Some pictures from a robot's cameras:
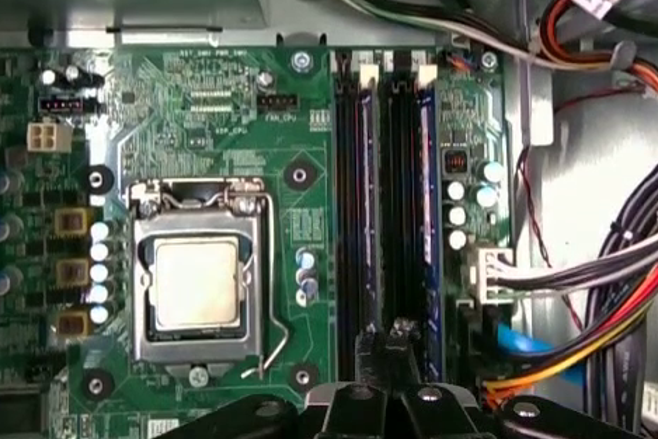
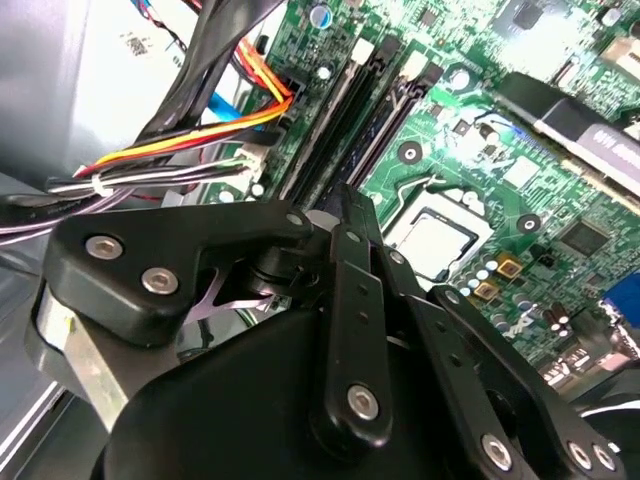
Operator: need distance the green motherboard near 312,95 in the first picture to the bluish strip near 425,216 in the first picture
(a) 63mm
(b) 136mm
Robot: a
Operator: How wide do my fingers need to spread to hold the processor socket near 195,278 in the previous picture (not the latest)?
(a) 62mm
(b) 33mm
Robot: b
